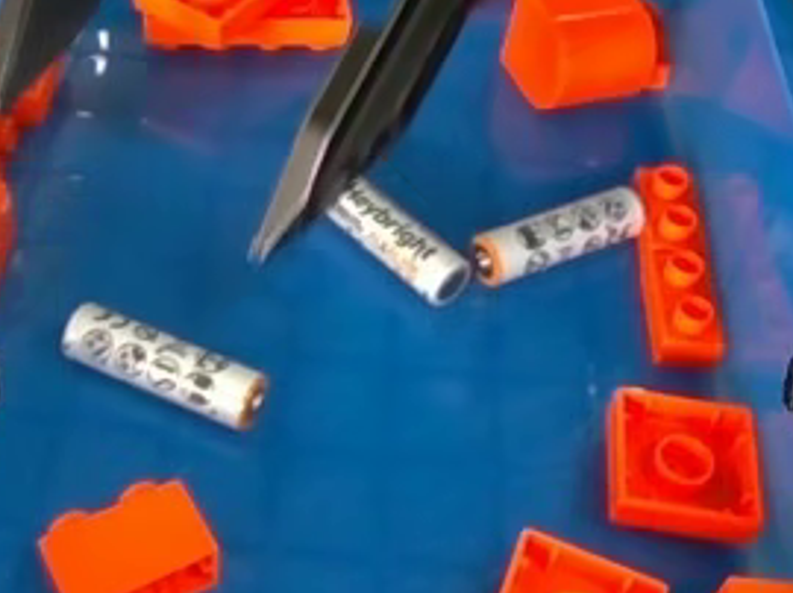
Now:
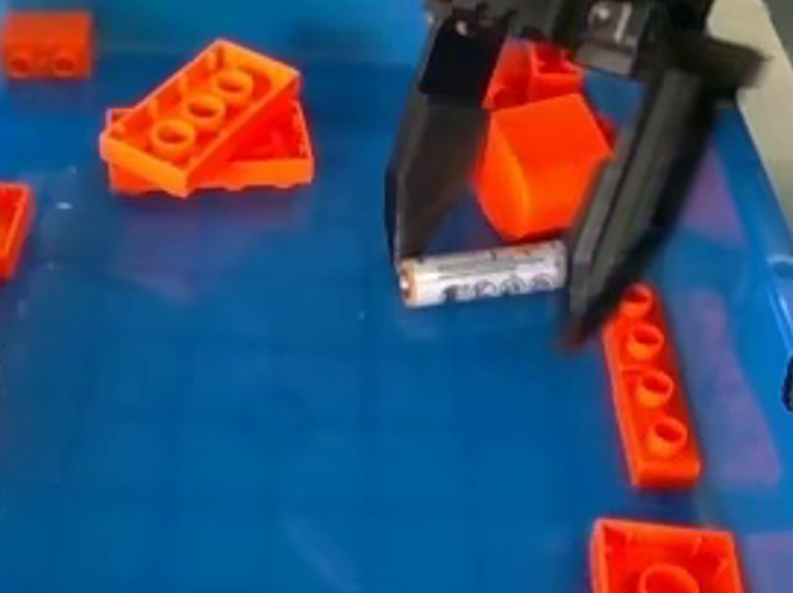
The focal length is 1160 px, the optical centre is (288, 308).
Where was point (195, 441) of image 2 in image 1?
[219, 290]
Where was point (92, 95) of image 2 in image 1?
out of view
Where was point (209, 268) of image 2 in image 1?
[241, 125]
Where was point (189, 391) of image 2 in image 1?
[215, 242]
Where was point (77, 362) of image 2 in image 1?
[105, 207]
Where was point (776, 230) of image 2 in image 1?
out of view
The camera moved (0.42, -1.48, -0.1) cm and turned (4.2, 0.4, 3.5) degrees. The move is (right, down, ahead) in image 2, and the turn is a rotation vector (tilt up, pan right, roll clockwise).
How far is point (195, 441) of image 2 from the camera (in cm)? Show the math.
In image 1: (219, 290)
Lens distortion: small
Corrected for the turn = (219, 290) rotated by (-4.2, -0.4, -3.5) degrees = (212, 380)
Parallax in y = 380 - 441 = -61 px
Pixels from centre = 380 - 308 = 72 px
Depth = (focal length * move down - pixels from centre * move ahead) / parallax = (1160 * (-1.48) - 72 * (-0.1)) / (-61) = (-1716.8 - (-7.2)) / (-61) = -1709.6 / (-61) = 28.0 cm
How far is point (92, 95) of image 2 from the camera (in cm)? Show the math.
In image 1: out of view, so can't triangulate
Depth by eye ~ 37.6 cm
